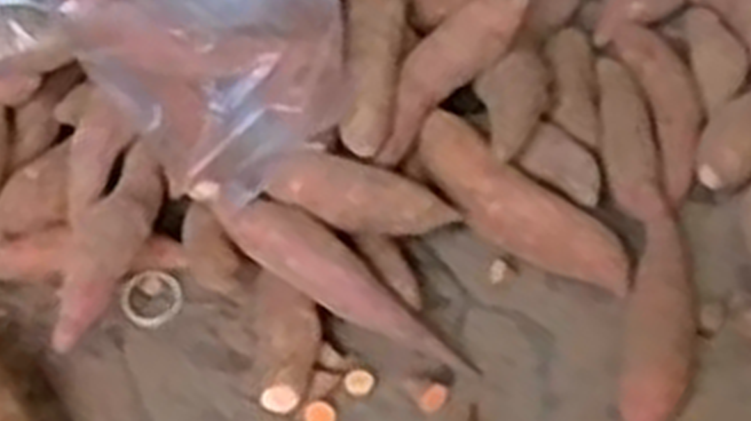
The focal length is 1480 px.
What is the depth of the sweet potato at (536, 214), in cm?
78.0
